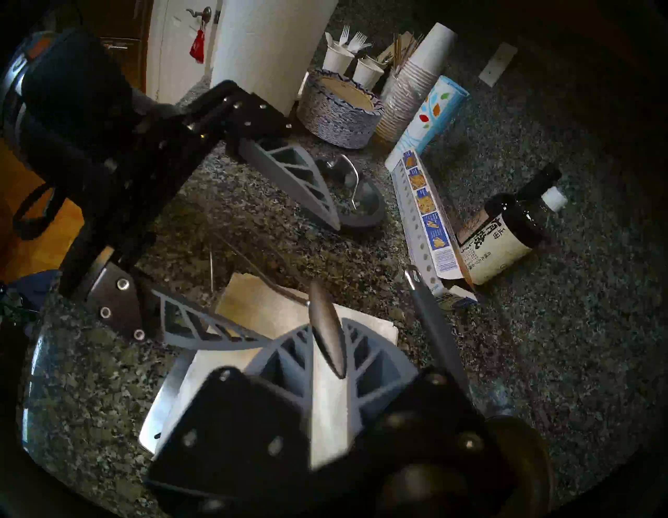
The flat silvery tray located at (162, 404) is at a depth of 170 mm.
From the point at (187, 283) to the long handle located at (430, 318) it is 255 mm.
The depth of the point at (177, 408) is 156 mm.
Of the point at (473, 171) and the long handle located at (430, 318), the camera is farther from the point at (473, 171).
